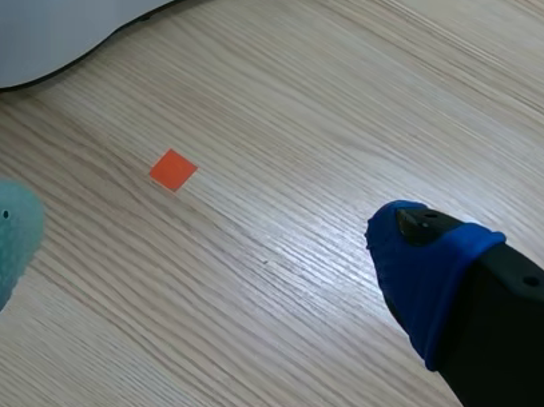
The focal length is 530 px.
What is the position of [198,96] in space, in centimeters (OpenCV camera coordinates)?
(-4.3, -6.2, 30.4)

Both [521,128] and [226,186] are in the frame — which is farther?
[521,128]

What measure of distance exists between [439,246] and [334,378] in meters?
0.176

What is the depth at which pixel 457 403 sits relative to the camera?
0.265 m

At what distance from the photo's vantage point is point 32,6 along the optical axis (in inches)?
9.60

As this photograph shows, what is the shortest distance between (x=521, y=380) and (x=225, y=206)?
211 mm

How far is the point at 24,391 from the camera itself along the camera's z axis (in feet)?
0.754

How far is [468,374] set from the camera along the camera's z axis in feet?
0.319

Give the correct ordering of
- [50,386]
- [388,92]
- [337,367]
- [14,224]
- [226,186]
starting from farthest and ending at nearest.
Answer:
[388,92] > [226,186] > [337,367] > [50,386] > [14,224]

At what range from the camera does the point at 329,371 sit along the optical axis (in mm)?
259

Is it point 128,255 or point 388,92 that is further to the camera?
point 388,92

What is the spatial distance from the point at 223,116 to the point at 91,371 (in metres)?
0.154

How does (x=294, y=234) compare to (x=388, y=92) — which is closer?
(x=294, y=234)

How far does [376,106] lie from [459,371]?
9.58 inches

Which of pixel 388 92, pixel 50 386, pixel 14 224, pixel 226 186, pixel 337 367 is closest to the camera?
pixel 14 224

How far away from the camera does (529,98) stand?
0.348 meters

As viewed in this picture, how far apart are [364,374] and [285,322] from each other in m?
0.047

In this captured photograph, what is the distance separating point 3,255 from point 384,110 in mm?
258

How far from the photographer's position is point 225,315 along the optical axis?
0.853ft

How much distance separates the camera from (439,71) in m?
0.343

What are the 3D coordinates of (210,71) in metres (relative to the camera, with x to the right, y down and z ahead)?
(-0.037, -0.079, 0.312)

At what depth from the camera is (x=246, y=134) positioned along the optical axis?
30.1 cm

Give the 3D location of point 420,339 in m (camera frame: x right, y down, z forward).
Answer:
(0.030, 0.028, 0.108)
